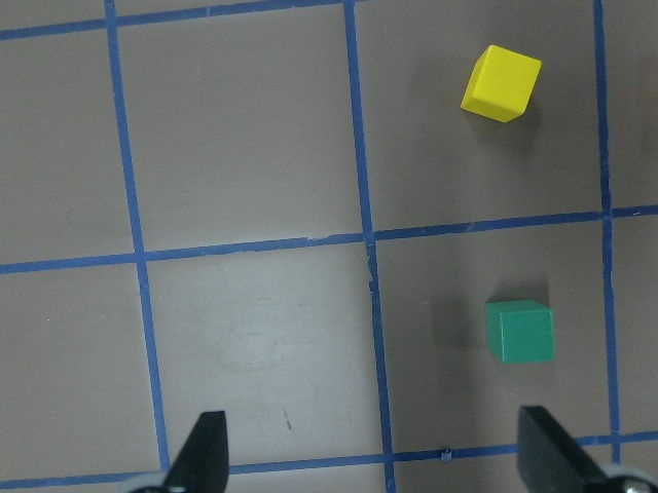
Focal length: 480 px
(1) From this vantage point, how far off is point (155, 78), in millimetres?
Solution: Around 482 mm
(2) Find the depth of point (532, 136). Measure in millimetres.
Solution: Around 477 mm
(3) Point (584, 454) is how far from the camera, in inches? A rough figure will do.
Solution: Around 5 in
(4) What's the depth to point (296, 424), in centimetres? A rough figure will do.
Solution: Around 51 cm
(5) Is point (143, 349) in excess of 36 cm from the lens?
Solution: Yes
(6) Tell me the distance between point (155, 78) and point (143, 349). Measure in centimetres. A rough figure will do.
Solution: Around 28 cm
